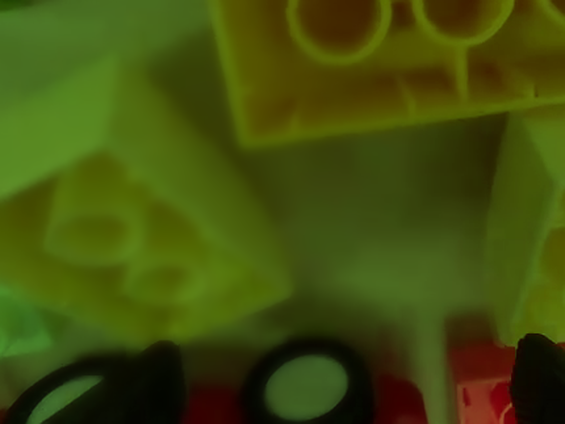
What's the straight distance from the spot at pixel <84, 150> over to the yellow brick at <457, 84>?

6 centimeters

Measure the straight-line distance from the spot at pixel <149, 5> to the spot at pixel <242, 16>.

3 centimeters

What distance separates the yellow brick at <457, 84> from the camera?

8 centimeters

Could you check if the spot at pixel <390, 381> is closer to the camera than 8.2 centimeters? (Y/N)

N

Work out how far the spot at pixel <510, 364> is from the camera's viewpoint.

11 centimeters

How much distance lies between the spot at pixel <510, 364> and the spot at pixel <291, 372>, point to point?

5 centimeters

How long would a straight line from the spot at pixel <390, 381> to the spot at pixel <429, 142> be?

5 centimeters

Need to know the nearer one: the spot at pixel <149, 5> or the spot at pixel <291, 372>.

The spot at pixel <149, 5>

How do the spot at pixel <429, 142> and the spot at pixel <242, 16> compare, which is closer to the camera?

The spot at pixel <242, 16>

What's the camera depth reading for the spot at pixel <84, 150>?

7 centimeters

